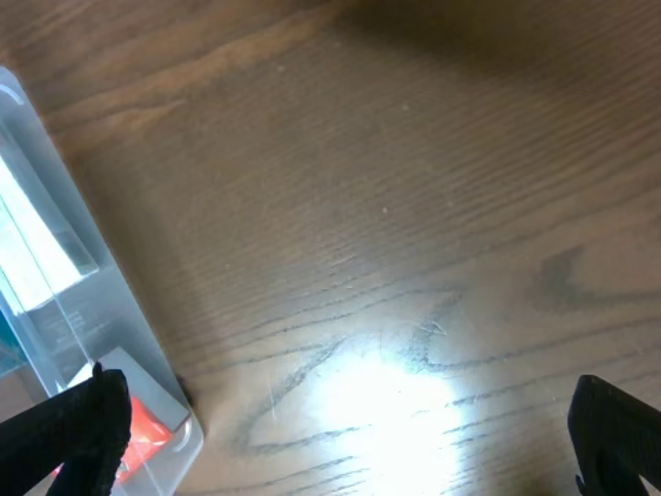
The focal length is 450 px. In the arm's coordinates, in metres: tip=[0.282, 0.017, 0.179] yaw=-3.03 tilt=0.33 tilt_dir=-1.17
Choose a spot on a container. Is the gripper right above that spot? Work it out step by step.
Container: at (4, 190)
Going straight down, the gripper lands at: (379, 268)
Error right in the image ≈ -0.228 m
Error up in the image ≈ 0.047 m
Image right, in the arm's axes = (cos(yaw), sin(yaw)) = (cos(-3.03), sin(-3.03)) = (-0.994, -0.111)
Image up, in the arm's axes = (-sin(yaw), cos(yaw)) = (0.111, -0.994)
Move = error right × image right + error up × image up = -0.228 × (-0.994, -0.111) + 0.047 × (0.111, -0.994) = (0.232, -0.021) m
Target = tip + move = (0.282, 0.017) + (0.232, -0.021) = (0.514, -0.004) m
Length of the move = √(0.232² + (-0.021)²) = 0.233 m
Lined up (within 0.02 m)? 0.233 ≥ 0.02, so no
